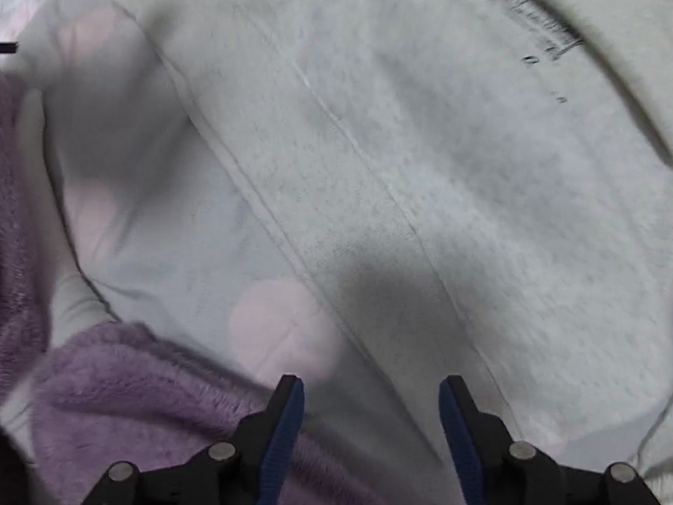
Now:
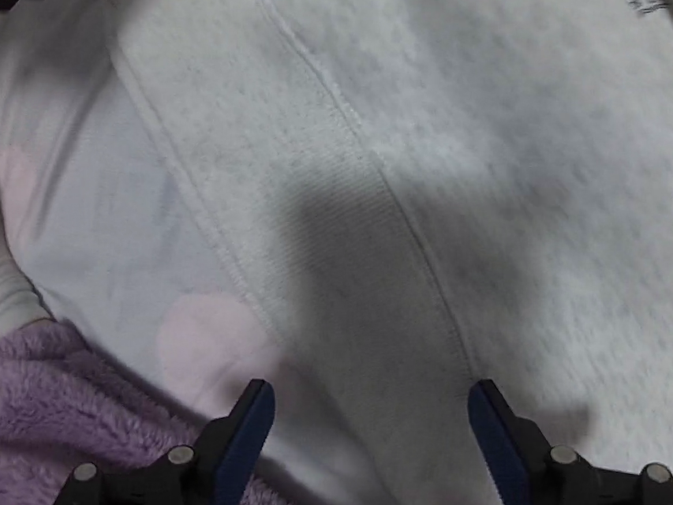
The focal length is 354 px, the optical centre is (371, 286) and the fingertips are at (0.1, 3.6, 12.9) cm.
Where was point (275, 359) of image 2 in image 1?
[323, 320]
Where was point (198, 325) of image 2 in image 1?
[265, 303]
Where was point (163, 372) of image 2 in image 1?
[233, 344]
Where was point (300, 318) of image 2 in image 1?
[341, 286]
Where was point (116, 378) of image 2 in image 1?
[182, 360]
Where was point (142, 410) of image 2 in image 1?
[209, 379]
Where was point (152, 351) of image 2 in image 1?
[225, 328]
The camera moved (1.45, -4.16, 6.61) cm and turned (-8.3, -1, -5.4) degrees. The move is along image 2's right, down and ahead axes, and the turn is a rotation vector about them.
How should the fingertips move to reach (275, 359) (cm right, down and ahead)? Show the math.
In image 1: (323, 320)
Lens distortion: small
Without the rotation = (323, 320) rotated by (8.3, 1, 5.4) degrees = (329, 264)
Shift in y = 264 − 359 = -95 px
Pixels from centre = 264 − 286 = -22 px
Depth = (focal length × move down − pixels from centre × move ahead) / shift = (354 × (-4.16) − (-22) × 6.61) / (-95) = (-1472.64 − (-145.42)) / (-95) = -1327.22 / (-95) = 14.0 cm
Right of the camera ≈ -3.9 cm
Down from the camera ≈ 3.0 cm
Offset = (right, down, depth) − fingertips = (-3.9, 3.0, 14.0) − (0.1, 3.6, 12.9) = (-4.0, -0.6, 1.1) cm
Between the fingers? maybe
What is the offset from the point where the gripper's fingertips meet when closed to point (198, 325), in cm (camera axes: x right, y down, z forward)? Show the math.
In image 1: (265, 303)
Lens distortion: large, but it has little effect on this depth
Without the rotation = (265, 303) rotated by (8.3, 1, 5.4) degrees = (272, 242)
Shift in y = 242 − 325 = -83 px
Pixels from centre = 242 − 286 = -44 px
Depth = (focal length × move down − pixels from centre × move ahead) / shift = (354 × (-4.16) − (-44) × 6.61) / (-83) = (-1472.64 − (-290.84)) / (-83) = -1181.8 / (-83) = 14.2 cm
Right of the camera ≈ -7.6 cm
Down from the camera ≈ 1.7 cm
Offset = (right, down, depth) − fingertips = (-7.6, 1.7, 14.2) − (0.1, 3.6, 12.9) = (-7.7, -1.9, 1.3) cm
Between the fingers? no
